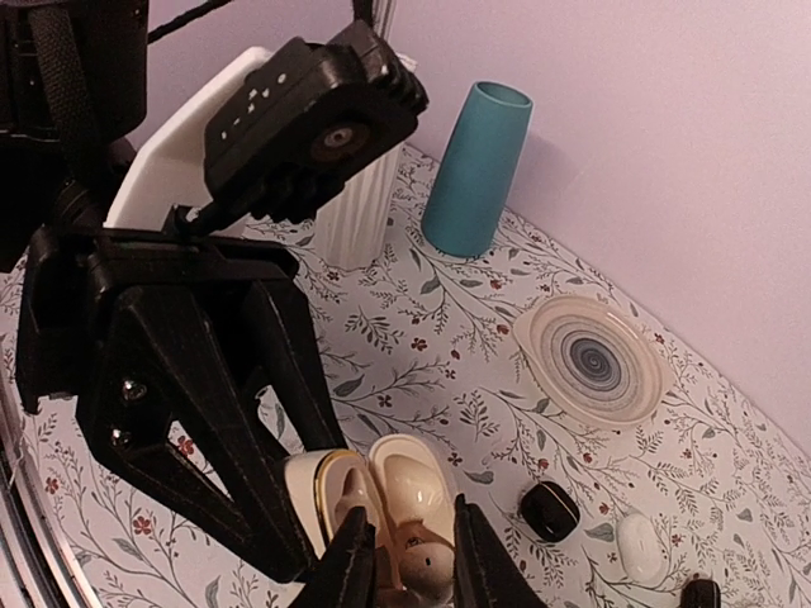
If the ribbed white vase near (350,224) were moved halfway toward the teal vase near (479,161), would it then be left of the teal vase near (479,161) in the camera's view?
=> Yes
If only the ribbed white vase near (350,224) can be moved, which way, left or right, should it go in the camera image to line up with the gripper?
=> Right
